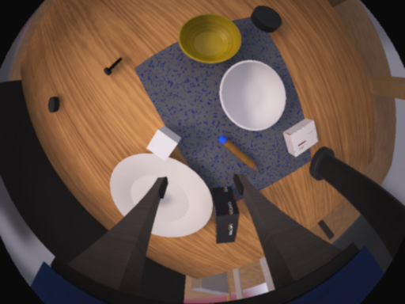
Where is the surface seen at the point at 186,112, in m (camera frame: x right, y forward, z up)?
(-0.028, 0.228, 0.068)

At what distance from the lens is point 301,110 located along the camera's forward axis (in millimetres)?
222

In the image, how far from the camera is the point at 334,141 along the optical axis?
243mm

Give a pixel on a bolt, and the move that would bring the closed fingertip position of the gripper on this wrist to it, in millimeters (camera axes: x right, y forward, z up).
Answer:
(109, 70), offset (-178, 89, 176)

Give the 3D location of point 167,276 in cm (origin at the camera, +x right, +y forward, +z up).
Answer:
(-17.3, 46.5, -62.7)

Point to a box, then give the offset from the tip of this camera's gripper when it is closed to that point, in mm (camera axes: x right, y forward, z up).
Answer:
(225, 215), offset (38, 104, -82)

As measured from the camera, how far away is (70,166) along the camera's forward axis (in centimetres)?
26.8

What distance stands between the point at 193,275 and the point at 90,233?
1.654 feet

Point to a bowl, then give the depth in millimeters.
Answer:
(253, 95), 213 millimeters

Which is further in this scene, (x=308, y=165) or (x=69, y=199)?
(x=69, y=199)

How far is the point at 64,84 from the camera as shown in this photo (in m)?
0.19

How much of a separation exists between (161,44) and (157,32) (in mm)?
29

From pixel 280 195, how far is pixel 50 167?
83.3 cm

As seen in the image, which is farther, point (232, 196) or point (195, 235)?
point (195, 235)

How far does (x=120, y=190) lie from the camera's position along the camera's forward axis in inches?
10.72

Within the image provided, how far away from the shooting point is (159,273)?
45.1 cm

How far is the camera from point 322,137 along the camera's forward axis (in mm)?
241

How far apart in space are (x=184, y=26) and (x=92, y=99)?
0.24 m

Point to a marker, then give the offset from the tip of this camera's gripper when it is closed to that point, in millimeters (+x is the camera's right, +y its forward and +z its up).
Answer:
[237,152], offset (65, 142, 19)

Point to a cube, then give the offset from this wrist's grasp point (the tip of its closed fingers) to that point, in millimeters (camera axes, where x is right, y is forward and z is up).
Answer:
[163,142], offset (-59, 110, 34)

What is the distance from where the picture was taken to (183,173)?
0.826ft

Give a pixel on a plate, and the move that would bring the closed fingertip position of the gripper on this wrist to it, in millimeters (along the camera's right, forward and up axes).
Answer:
[179,199], offset (-50, 188, -86)

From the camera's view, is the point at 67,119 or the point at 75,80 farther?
the point at 67,119
